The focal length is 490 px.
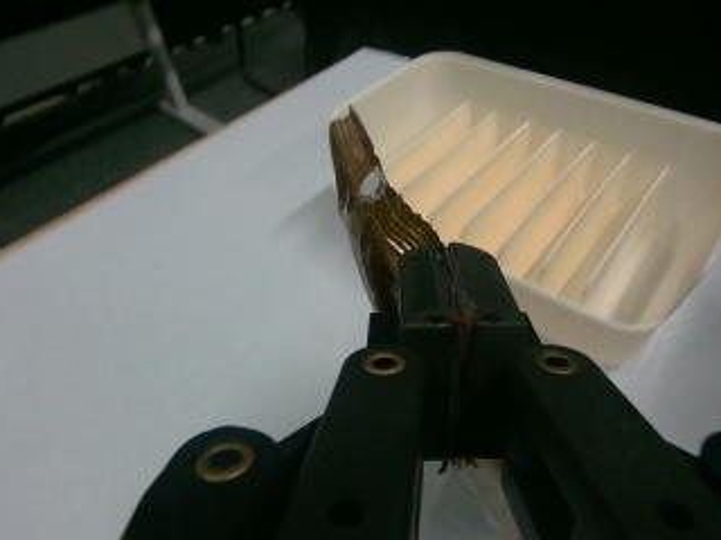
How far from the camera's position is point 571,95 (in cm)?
32.0

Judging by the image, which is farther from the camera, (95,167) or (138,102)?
(138,102)

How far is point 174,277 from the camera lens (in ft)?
1.193

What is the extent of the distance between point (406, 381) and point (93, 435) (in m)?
0.275

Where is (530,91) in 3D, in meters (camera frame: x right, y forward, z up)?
(0.120, 0.336, 0.126)

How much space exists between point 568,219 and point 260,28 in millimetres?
2468

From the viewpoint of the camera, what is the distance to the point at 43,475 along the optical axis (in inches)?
10.65

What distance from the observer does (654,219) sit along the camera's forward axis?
31.6 cm

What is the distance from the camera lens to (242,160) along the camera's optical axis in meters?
0.461

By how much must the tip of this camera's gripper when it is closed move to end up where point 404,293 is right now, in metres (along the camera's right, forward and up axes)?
(-0.010, -0.023, 0.003)

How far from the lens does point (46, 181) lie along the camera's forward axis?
5.456ft

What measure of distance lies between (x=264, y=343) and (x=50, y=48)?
1610 mm

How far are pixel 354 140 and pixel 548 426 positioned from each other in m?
0.094

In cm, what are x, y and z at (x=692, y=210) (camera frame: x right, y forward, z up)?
(21.4, 29.9, 3.9)

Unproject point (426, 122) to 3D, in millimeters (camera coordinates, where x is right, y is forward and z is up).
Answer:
(53, 383, 117)

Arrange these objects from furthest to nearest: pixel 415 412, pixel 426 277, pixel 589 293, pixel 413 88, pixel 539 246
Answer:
pixel 413 88
pixel 539 246
pixel 589 293
pixel 426 277
pixel 415 412

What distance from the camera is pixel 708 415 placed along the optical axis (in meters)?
0.249

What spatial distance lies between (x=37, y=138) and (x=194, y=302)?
189.9 cm

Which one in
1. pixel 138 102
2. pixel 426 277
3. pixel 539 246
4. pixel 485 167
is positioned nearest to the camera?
pixel 426 277

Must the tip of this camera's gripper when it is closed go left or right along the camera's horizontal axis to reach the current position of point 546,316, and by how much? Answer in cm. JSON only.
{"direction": "right", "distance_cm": 8.5}

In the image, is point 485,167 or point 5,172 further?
point 5,172

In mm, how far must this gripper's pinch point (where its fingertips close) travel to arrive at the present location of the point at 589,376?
47

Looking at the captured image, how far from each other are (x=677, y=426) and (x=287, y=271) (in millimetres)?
260

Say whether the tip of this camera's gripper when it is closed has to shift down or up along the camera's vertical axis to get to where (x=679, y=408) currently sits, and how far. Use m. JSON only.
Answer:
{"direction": "down", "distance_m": 0.068}

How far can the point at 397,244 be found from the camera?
4.64 inches

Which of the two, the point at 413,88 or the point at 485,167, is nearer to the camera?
the point at 485,167

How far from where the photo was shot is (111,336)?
33.2 centimetres
